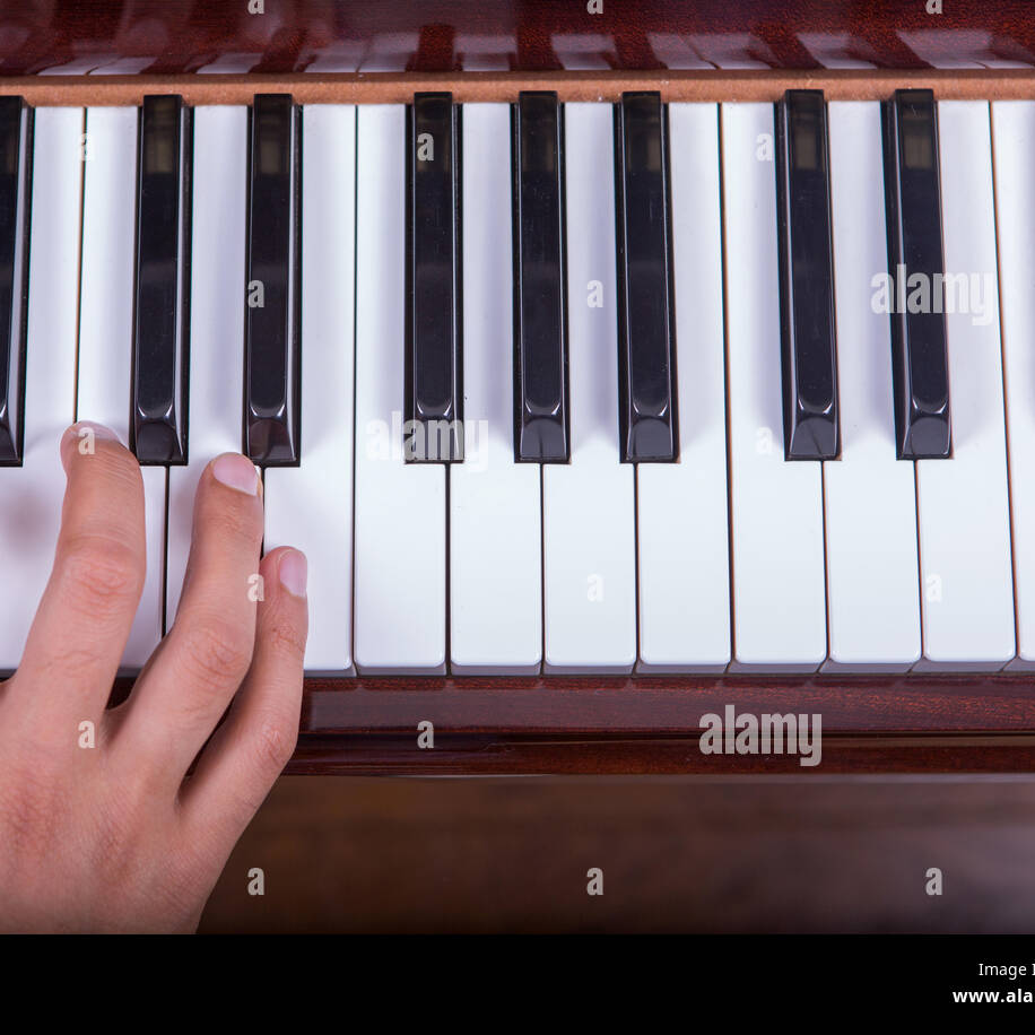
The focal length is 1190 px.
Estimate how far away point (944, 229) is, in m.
0.309
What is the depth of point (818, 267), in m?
0.301
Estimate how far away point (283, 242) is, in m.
0.301
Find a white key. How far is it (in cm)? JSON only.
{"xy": [702, 432], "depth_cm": 30.1}
